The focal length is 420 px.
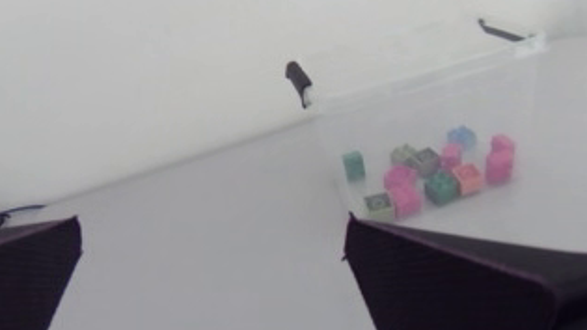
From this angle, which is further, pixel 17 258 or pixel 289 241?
pixel 289 241

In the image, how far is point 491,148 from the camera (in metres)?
0.436

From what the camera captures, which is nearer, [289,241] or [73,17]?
[289,241]

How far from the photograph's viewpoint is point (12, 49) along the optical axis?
0.586 metres

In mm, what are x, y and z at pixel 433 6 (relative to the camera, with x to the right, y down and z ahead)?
(296, -310, 788)

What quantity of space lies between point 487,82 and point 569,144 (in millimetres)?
258

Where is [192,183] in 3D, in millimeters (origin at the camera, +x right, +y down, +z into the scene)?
(-164, 32, 678)

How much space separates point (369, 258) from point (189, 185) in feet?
1.968

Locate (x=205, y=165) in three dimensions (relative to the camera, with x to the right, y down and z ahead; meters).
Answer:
(-0.152, 0.001, 0.727)

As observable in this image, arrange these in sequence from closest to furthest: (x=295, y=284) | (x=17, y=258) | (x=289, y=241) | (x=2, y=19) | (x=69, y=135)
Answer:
(x=17, y=258)
(x=295, y=284)
(x=289, y=241)
(x=2, y=19)
(x=69, y=135)

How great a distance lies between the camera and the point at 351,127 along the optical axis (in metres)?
0.393

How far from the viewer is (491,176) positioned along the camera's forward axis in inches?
18.42

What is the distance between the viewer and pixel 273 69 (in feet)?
2.439

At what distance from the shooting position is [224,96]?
73.6cm

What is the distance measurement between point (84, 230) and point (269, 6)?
487mm

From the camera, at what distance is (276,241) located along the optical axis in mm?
501

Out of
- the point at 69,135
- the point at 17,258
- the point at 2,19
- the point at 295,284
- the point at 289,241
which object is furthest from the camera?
the point at 69,135

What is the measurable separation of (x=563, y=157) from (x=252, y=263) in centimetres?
43.0

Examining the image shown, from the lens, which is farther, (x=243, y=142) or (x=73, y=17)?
(x=243, y=142)

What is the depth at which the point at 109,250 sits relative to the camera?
1.785ft

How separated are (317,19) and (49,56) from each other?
0.481 metres

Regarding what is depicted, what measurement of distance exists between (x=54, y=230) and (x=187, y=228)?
19.51 inches

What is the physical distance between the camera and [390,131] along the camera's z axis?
0.400 metres
